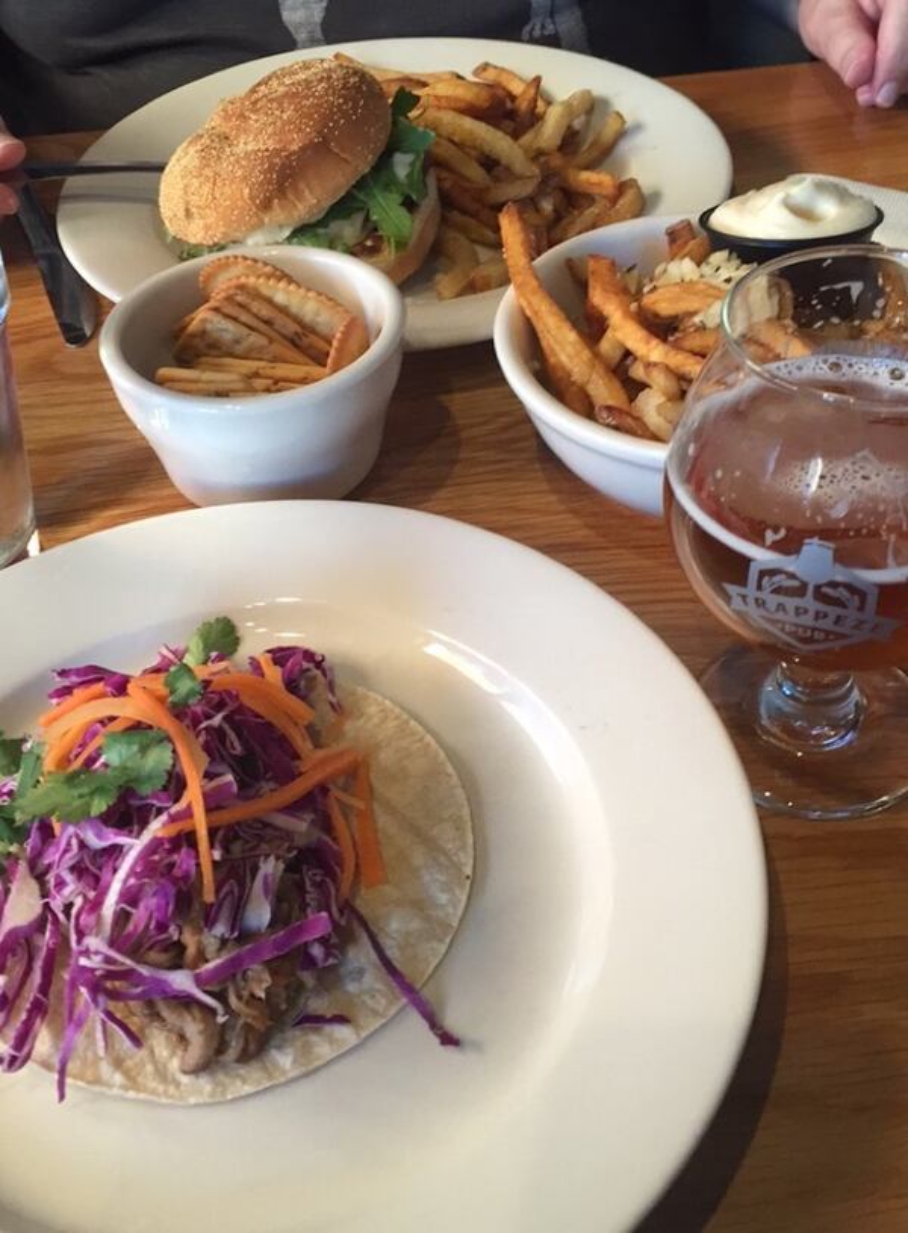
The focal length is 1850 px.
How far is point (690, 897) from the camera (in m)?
0.52
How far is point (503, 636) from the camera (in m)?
0.59
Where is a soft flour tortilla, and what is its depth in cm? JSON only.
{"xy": [357, 976], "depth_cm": 53.3}
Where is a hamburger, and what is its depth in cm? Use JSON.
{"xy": [307, 170], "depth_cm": 74.1}
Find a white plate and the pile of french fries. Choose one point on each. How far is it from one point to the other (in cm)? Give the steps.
White plate: at (158, 129), depth ≈ 86.4 cm
Pile of french fries: at (510, 165), depth ≈ 79.2 cm
Difference in the image plane ≈ 16.6 cm
Depth difference = 86.4 - 79.2 = 7.2 cm
Straight-line distance = √(difference in the image plane² + depth difference²) = √(16.6² + 7.2²) = 18.1 cm
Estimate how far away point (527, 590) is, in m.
0.60
